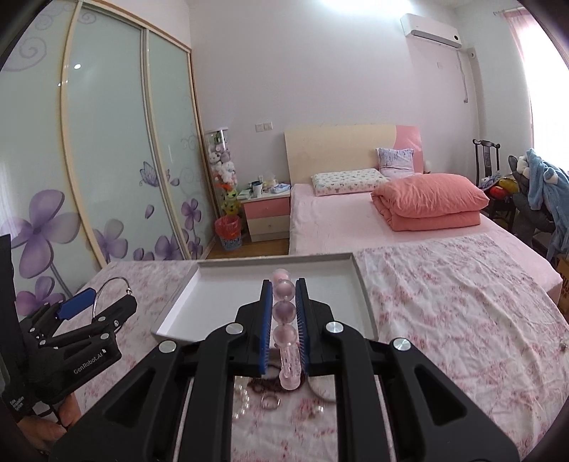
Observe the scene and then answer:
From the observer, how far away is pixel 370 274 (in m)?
0.387

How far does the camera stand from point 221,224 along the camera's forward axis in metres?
2.074

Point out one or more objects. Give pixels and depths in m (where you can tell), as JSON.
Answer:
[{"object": "silver cuff", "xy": [320, 391], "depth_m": 0.201}, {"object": "tray", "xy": [366, 302], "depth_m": 0.293}, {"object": "small ring", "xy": [270, 401]}, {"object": "pink bead bracelet", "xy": [284, 312]}, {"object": "dark red bead string", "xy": [263, 383]}]

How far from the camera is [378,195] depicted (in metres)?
1.437

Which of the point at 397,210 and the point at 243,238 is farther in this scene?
the point at 243,238

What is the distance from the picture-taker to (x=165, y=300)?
0.387 meters

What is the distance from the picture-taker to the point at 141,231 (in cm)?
121.9

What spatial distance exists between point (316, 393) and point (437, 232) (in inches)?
46.44

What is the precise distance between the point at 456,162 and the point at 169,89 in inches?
128.01

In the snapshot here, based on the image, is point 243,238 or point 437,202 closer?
point 437,202

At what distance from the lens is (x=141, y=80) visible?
1085 mm

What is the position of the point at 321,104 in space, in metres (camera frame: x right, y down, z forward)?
(0.380, -1.277, 1.941)

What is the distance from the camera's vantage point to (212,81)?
73.32 inches

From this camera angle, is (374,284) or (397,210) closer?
(374,284)

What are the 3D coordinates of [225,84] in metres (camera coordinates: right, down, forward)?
(-0.616, -1.540, 1.885)

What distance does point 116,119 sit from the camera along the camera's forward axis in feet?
3.071

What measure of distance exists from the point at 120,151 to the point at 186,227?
0.897m

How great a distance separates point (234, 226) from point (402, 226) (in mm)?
1479
